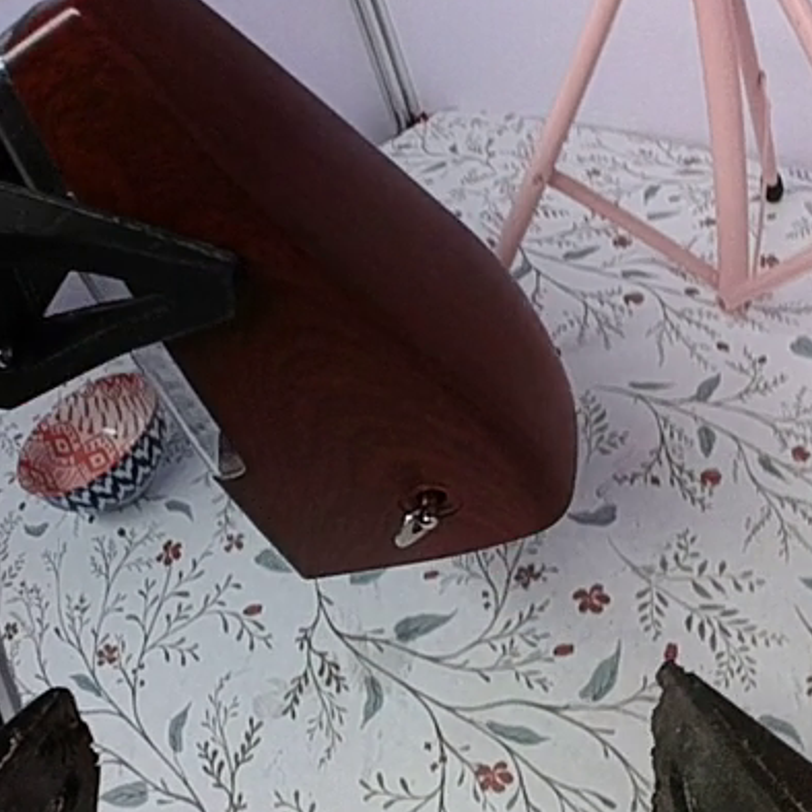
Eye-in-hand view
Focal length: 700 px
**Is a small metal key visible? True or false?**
true

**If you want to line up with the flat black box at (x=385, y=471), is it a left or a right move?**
I can't tell, because I don't see any flat black box.

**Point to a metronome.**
(x=318, y=312)

